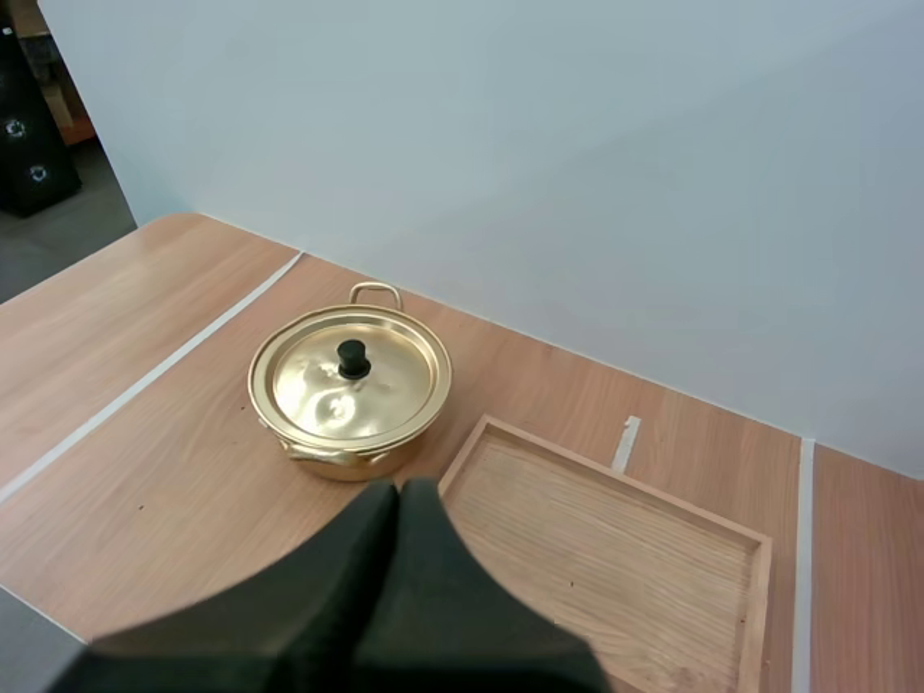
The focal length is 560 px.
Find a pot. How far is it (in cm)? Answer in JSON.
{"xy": [351, 381], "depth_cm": 46.6}
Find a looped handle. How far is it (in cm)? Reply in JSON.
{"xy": [364, 285], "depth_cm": 54.0}
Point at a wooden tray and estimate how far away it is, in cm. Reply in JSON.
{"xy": [640, 571], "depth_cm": 43.6}
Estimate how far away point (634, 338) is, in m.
0.576
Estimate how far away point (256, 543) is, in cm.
43.8
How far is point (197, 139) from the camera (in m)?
0.677
